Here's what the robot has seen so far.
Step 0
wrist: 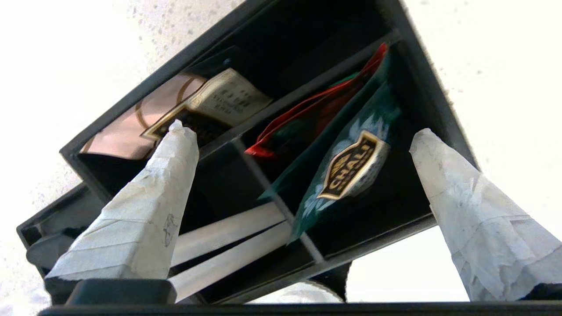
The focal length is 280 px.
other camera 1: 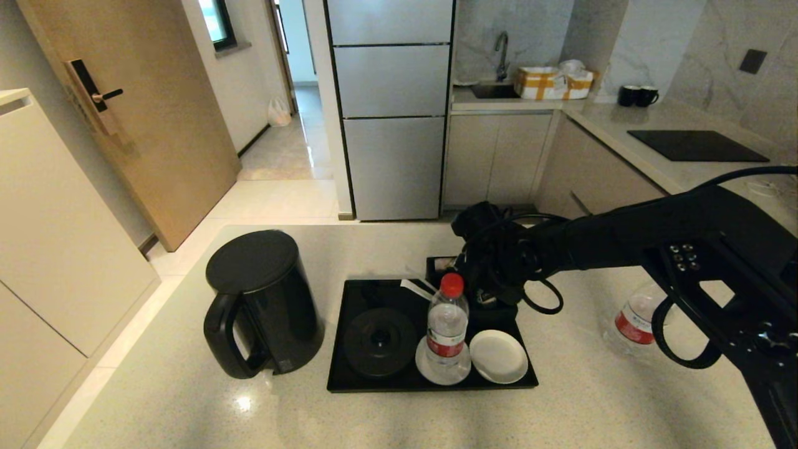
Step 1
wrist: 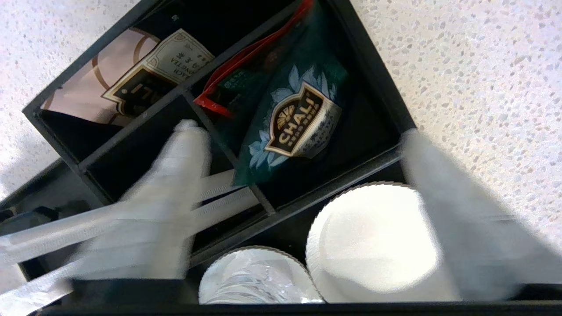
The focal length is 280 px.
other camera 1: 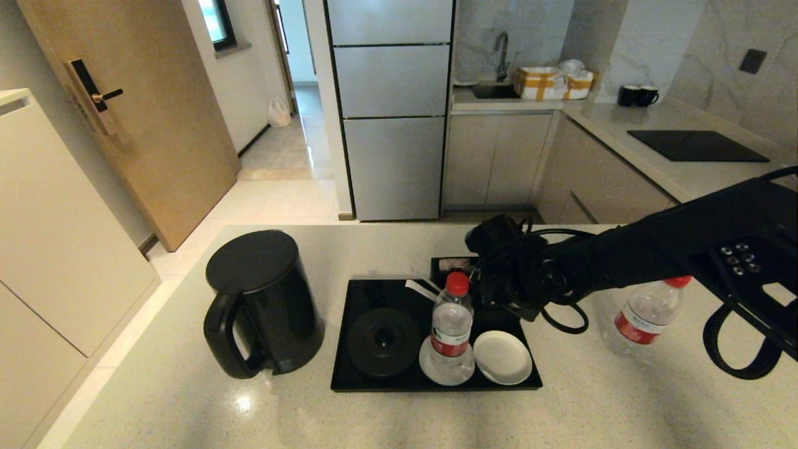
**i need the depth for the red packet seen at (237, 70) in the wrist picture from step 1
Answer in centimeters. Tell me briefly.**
About 14.5 cm.

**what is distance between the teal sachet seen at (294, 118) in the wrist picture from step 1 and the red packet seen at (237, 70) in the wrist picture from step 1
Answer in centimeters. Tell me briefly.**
Roughly 3.9 cm in a straight line.

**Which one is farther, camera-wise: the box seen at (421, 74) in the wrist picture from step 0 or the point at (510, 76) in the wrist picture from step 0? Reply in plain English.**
Probably the point at (510, 76) in the wrist picture from step 0.

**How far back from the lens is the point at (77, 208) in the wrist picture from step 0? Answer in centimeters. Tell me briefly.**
Roughly 26.7 cm.

